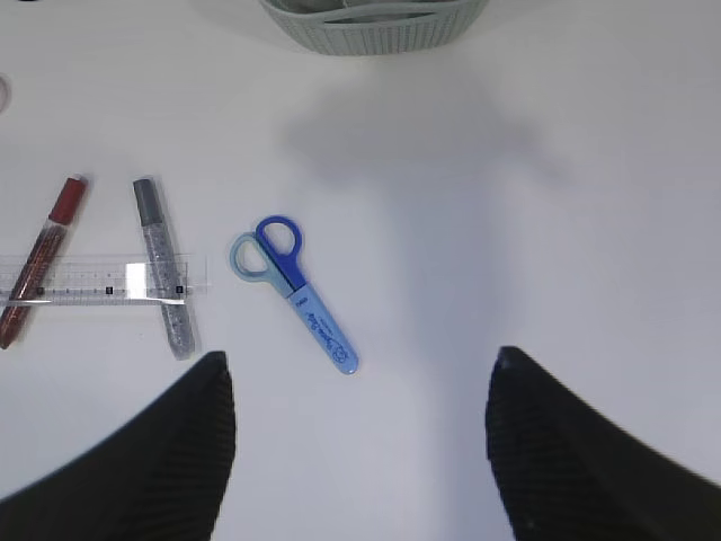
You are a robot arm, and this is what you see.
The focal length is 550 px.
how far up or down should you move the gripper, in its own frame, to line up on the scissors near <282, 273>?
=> Down by 10.3 cm.
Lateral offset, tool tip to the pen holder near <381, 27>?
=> Right by 1.9 cm.
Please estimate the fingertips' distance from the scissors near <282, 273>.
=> 27.3 cm.
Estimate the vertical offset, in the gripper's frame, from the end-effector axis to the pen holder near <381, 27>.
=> Up by 5.7 cm.
